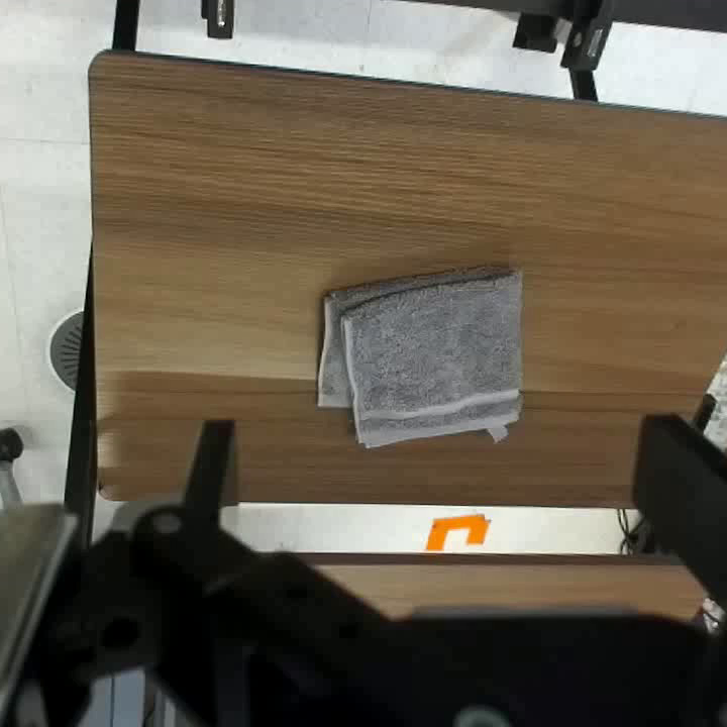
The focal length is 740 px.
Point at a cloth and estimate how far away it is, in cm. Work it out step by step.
Location: (435, 348)
Edges: (320, 363), (522, 353)
Size in pixels = √((522 − 320)² + (363 − 353)²) = 202 px
Actual size ≈ 19.8 cm
Depth = focal length × actual size / size in pixels = 740 × 19.8 / 202 = 72.5 cm
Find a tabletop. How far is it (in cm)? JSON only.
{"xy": [294, 172], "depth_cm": 60.9}
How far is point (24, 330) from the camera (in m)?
1.580
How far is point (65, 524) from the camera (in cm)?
11.1
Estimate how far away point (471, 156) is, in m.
0.612
